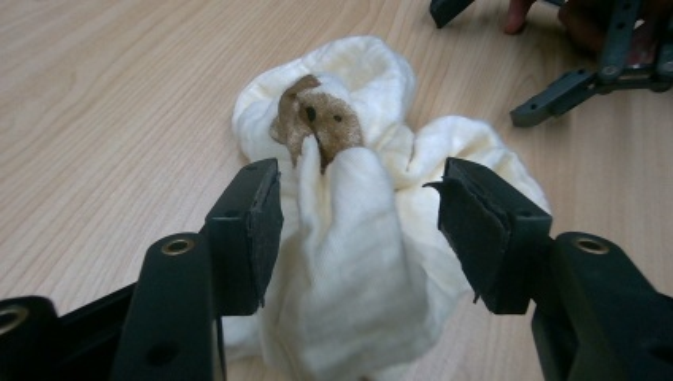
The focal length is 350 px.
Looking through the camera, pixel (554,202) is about 19 cm away.
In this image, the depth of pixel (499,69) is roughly 23 cm.
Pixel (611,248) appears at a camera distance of 6 cm.
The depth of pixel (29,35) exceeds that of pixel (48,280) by 6 cm.
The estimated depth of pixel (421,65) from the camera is 22 cm.
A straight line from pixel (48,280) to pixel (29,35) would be 15 cm long.
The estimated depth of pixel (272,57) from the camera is 21 cm.
